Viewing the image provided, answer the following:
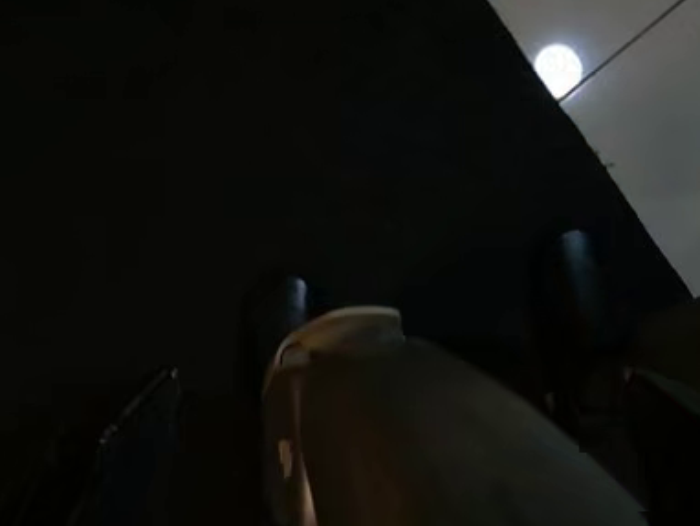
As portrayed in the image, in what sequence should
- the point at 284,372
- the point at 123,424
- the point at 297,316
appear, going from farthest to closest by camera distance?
1. the point at 297,316
2. the point at 284,372
3. the point at 123,424

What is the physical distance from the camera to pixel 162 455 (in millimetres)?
106

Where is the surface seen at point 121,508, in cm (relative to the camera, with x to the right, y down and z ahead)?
(-2.8, 3.0, 8.6)

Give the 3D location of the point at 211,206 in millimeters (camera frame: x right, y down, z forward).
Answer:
(-114, -46, 607)

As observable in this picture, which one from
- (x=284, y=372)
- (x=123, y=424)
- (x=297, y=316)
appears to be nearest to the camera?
(x=123, y=424)

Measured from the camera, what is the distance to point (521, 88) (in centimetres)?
62.3

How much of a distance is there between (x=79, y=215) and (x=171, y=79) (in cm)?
13.2

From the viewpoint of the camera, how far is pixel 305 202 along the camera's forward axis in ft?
2.019

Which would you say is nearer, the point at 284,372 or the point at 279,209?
the point at 284,372

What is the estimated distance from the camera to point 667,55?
65.0 centimetres

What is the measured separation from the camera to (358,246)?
0.623 meters

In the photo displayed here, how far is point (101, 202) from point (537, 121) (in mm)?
368

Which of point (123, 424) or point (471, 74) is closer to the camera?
point (123, 424)

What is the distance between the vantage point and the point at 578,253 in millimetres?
627

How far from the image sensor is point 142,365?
2.004ft

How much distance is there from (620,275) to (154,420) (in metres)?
0.597

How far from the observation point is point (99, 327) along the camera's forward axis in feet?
1.986

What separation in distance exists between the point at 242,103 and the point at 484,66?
20.3 centimetres

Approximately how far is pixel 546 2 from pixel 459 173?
162mm

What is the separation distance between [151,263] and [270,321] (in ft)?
0.360

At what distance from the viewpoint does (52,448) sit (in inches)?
3.26

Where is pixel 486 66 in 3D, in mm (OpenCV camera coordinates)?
(114, -163, 621)
